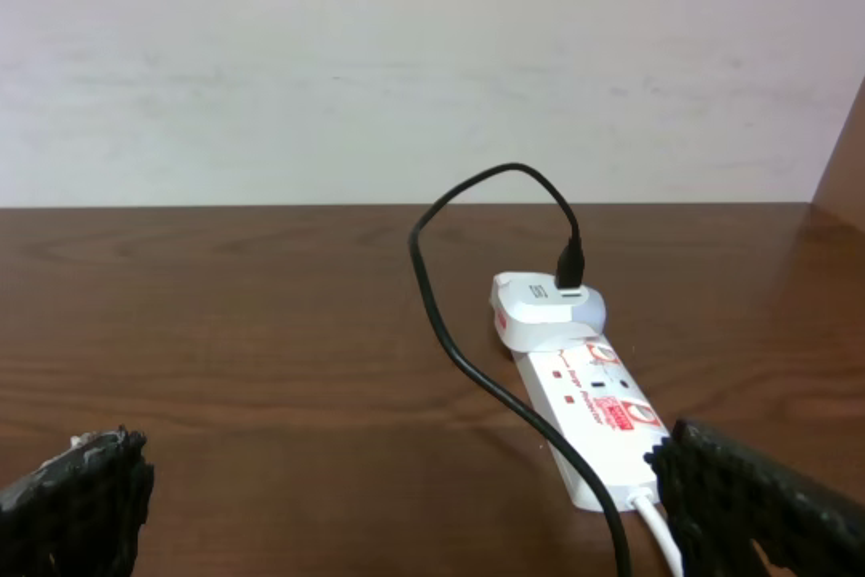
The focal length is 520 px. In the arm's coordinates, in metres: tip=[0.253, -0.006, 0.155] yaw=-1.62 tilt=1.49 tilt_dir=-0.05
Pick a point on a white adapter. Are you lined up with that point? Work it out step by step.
White adapter: pixel (542, 303)
Going straight down, the gripper lands: below the image
Gap right in the image ≈ 0.099 m
Gap up in the image ≈ 0.227 m
Image right, in the arm's axes = (cos(yaw), sin(yaw)) = (cos(-1.62), sin(-1.62)) = (-0.049, -0.999)
Image up, in the arm's axes = (-sin(yaw), cos(yaw)) = (0.999, -0.049)
Move = gap right · image right + gap up · image up = 0.099 · (-0.049, -0.999) + 0.227 · (0.999, -0.049) = (0.222, -0.110) m
Target = tip + move = (0.253, -0.006) + (0.222, -0.110) = (0.475, -0.116) m
Distance to move = √(0.222² + (-0.110)²) = 0.248 m
Lined up (within 0.02 m)? 0.248 ≥ 0.02, so no
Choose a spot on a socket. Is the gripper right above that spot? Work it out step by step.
Socket: pixel (590, 414)
Going straight down, the gripper lands: below the image
Gap right in the image ≈ 0.113 m
Gap up in the image ≈ 0.155 m
Image right, in the arm's axes = (cos(yaw), sin(yaw)) = (cos(-1.62), sin(-1.62)) = (-0.049, -0.999)
Image up, in the arm's axes = (-sin(yaw), cos(yaw)) = (0.999, -0.049)
Move = gap right · image right + gap up · image up = 0.113 · (-0.049, -0.999) + 0.155 · (0.999, -0.049) = (0.149, -0.120) m
Target = tip + move = (0.253, -0.006) + (0.149, -0.120) = (0.402, -0.126) m
Distance to move = √(0.149² + (-0.120)²) = 0.191 m
Lined up (within 0.02 m)? 0.191 ≥ 0.02, so no
